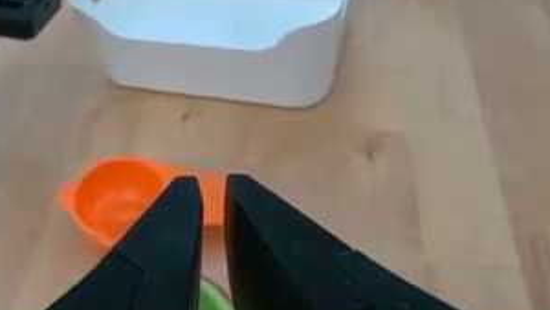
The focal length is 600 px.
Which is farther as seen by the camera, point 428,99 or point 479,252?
point 428,99

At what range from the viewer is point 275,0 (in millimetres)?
493

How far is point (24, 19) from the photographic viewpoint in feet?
1.102

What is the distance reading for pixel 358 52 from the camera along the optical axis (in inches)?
18.33

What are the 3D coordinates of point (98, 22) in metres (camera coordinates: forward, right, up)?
(0.404, -0.126, 0.094)

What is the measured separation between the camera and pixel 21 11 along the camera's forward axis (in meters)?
0.336

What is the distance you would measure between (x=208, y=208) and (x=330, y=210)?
0.075 metres

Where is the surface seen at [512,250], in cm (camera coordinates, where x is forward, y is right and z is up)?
(35.5, 12.5, -5.0)

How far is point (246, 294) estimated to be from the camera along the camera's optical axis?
9.0 centimetres

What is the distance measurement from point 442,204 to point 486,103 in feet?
0.294

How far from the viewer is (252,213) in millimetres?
90

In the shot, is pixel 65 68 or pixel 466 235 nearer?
pixel 466 235

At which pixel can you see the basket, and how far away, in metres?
(222, 2), 0.508 metres

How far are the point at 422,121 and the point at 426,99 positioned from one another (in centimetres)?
2.2

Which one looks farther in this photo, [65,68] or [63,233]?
[65,68]

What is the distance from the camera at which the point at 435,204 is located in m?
0.376

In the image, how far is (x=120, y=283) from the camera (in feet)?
0.216

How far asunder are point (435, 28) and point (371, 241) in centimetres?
19.7
